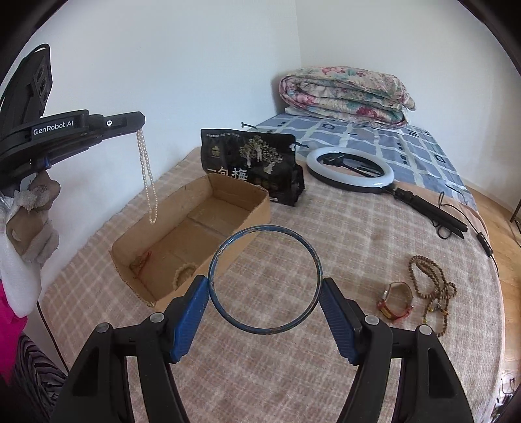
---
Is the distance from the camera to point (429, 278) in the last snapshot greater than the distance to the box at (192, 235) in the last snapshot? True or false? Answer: False
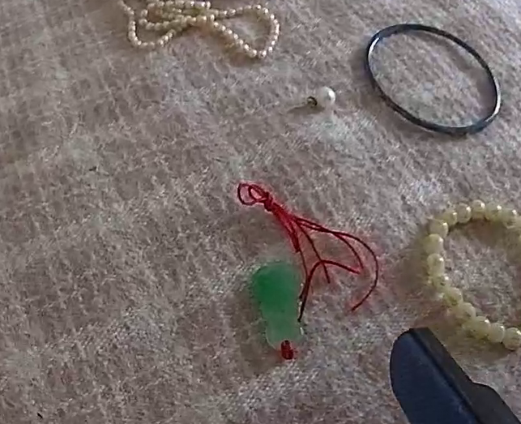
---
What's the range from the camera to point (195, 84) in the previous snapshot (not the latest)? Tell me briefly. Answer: 53.3 cm.
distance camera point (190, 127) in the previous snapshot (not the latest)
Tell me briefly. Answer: Roughly 59.8 cm from the viewpoint.
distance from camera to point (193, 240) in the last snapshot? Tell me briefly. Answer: Estimated at 17.7 cm.
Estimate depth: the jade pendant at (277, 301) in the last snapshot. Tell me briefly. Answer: About 16.8 cm from the camera.
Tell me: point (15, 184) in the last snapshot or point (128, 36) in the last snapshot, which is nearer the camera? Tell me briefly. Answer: That would be point (15, 184) in the last snapshot.
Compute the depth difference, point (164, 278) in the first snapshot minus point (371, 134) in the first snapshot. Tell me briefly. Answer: Looks like -48.5 cm.
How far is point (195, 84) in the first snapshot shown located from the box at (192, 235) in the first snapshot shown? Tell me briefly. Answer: 54.2 cm
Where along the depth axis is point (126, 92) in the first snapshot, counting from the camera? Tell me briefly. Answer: Depth: 34.6 cm.
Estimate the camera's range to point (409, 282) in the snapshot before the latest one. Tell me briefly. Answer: 24.4 cm, roughly.
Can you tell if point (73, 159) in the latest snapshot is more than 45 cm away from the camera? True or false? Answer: False
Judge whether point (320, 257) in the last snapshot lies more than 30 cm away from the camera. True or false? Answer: False
